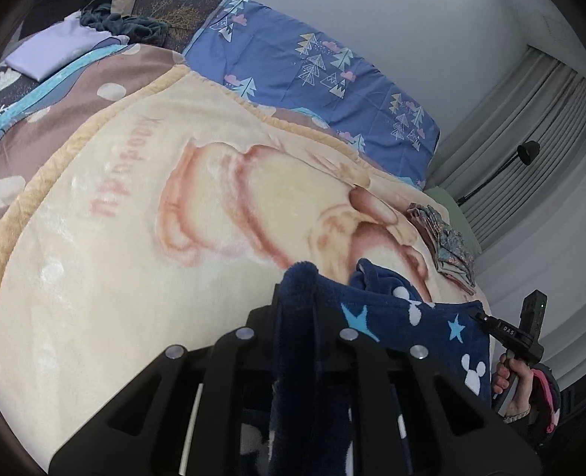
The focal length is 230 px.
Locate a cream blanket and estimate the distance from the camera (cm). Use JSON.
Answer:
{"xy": [126, 255], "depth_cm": 16.3}

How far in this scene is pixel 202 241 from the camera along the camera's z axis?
21.1cm

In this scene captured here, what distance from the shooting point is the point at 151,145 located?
254 millimetres

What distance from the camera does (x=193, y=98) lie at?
413mm

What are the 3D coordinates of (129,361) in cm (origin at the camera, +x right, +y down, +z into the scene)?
(-11.8, 9.0, 11.8)

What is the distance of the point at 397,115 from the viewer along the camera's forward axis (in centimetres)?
105.5

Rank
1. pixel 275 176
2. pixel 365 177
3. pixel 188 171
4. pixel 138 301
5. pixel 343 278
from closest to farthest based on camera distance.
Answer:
pixel 138 301, pixel 188 171, pixel 343 278, pixel 275 176, pixel 365 177

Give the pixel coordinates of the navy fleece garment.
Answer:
[415, 322]

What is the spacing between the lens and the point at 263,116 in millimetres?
612

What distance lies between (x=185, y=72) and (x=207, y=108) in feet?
0.682

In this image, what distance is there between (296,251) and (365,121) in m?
1.023

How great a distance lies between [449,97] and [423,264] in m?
1.462

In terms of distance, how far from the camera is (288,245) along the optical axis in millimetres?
272

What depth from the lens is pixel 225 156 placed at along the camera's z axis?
308mm

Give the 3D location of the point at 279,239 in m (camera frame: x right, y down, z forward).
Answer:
(-0.016, 0.002, 0.269)

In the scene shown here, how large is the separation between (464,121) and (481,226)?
2.837 feet

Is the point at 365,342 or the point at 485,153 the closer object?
the point at 365,342

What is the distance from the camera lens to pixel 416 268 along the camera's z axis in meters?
0.438

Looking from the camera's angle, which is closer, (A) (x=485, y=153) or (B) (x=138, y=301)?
(B) (x=138, y=301)
